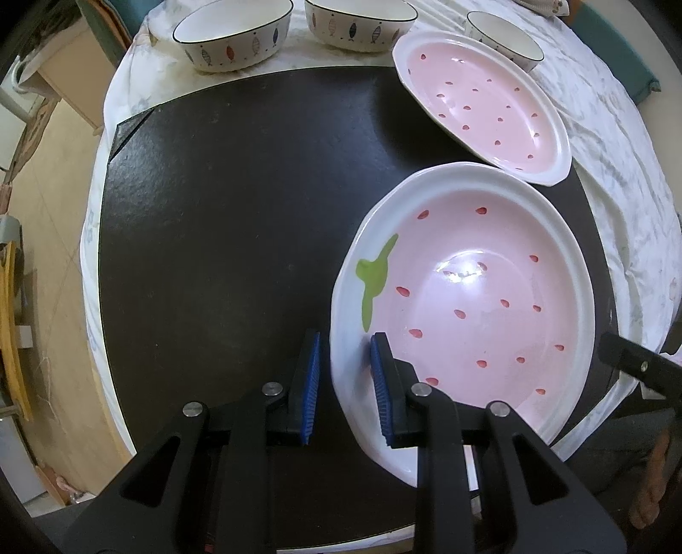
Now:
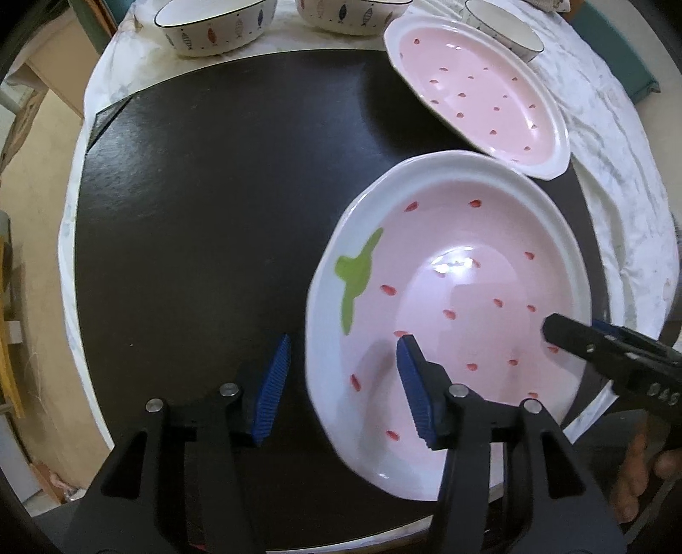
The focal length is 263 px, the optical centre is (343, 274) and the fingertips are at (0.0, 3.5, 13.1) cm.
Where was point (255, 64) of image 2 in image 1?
[271, 80]
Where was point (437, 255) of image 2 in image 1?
[447, 258]
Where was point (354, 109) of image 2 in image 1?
[366, 123]
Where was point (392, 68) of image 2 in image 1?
[401, 84]
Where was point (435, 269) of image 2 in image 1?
[445, 272]
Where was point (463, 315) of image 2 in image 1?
[472, 315]
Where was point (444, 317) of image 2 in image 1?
[455, 316]
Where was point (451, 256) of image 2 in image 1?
[460, 259]
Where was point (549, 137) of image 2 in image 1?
[551, 144]
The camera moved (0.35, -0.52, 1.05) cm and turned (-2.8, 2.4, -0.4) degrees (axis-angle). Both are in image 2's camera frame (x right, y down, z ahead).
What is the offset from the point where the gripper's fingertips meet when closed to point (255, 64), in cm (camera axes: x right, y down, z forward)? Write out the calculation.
Match in image 1: (271, 80)
Lens distortion: too large to triangulate
Estimated depth: about 14.8 cm
Right of the camera: about -6.9 cm
Down from the camera: about -16.4 cm
From the fingertips = (right, down, depth) - fingertips = (-6.9, -16.4, 14.8) - (0.0, 3.5, 13.1) = (-6.9, -19.9, 1.7) cm
Would the fingertips close on that exact spot? no
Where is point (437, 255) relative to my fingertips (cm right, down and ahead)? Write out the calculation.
Match in image 1: (447, 258)
Lens distortion: small
Without the rotation = (447, 258) rotated by (2.8, -2.4, 0.4) degrees = (435, 246)
Shift in y = 246 - 255 = -9 px, too small to triangulate
Estimated depth: about 13.9 cm
Right of the camera: about 5.2 cm
Down from the camera: about -1.0 cm
From the fingertips = (right, down, depth) - fingertips = (5.2, -1.0, 13.9) - (0.0, 3.5, 13.1) = (5.2, -4.5, 0.8) cm
Would the fingertips close on that exact spot? no
